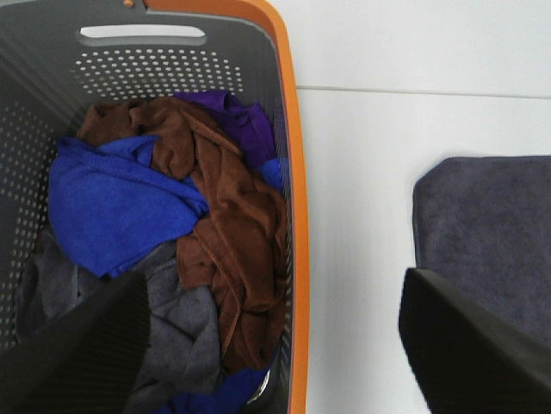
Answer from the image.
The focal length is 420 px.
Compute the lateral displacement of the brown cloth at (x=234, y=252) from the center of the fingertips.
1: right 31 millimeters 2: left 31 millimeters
2
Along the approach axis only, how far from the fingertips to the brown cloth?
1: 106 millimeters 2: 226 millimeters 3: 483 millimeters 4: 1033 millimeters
2
